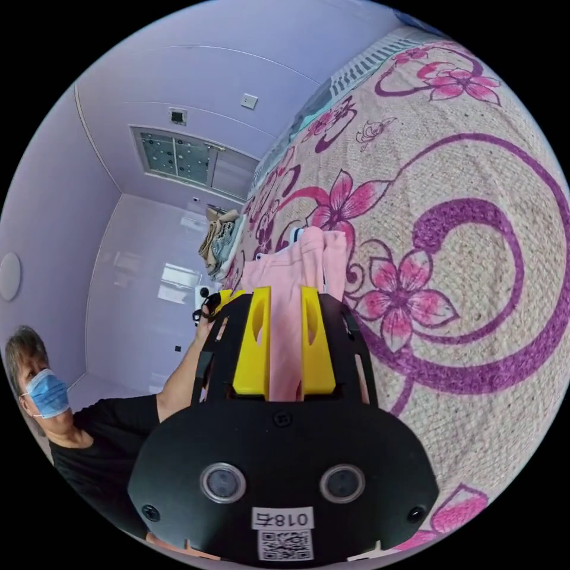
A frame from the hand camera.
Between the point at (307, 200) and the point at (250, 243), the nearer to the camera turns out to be the point at (307, 200).
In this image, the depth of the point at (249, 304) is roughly 100 mm.
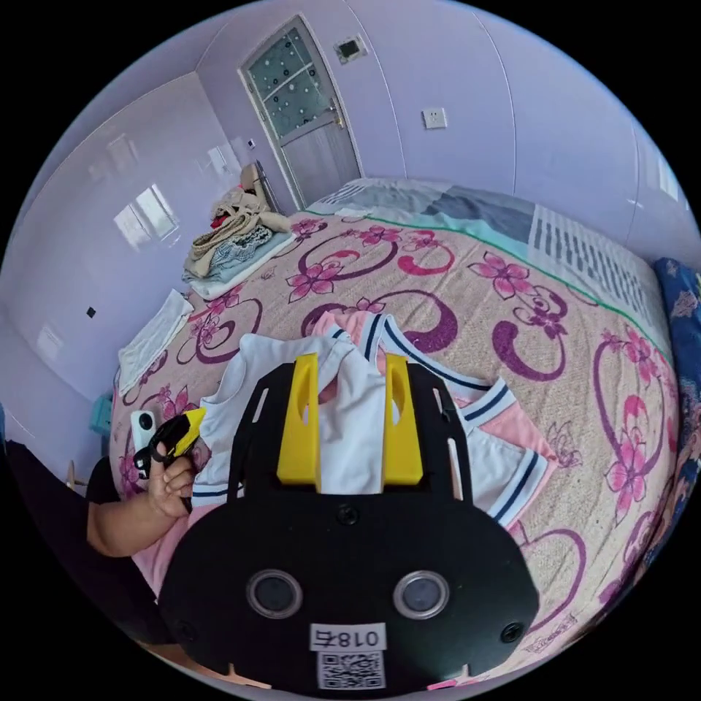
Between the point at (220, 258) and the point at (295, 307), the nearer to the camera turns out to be the point at (295, 307).
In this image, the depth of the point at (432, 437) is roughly 70 mm.
